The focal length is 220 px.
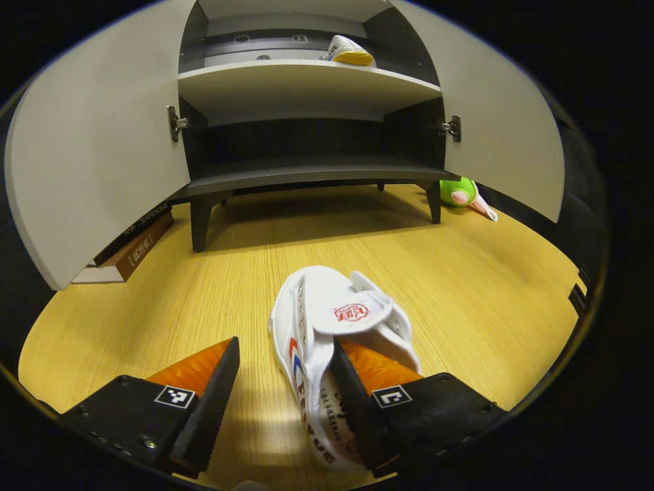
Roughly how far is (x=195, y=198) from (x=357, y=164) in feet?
0.874

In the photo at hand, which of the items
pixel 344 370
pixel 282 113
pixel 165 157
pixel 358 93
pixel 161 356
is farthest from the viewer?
pixel 282 113

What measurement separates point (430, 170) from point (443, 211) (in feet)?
0.648

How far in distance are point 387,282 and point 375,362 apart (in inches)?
6.60

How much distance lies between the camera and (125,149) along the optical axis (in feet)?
0.344

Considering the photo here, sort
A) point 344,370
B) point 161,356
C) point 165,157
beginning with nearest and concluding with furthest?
point 344,370 < point 161,356 < point 165,157

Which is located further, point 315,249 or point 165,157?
point 315,249

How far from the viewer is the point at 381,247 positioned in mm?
343

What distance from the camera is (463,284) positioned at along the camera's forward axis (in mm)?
262

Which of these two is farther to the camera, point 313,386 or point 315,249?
point 315,249

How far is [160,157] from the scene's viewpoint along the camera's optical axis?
16.9cm

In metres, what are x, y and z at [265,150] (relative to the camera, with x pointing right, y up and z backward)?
(-0.142, 0.268, -0.474)

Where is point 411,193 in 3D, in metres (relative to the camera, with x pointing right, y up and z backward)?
(0.265, 0.178, -0.617)

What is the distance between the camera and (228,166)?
36.6 centimetres

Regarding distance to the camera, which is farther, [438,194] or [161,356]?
[438,194]

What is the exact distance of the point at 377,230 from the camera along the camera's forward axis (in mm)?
396

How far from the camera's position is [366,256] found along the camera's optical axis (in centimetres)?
32.2

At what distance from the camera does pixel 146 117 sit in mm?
125

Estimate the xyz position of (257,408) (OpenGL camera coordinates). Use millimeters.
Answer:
(-49, -152, -123)

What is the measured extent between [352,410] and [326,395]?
0.043 meters

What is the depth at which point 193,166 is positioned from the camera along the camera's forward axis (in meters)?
0.283

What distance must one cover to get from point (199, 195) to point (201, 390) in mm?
291

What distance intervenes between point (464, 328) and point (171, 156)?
418 millimetres
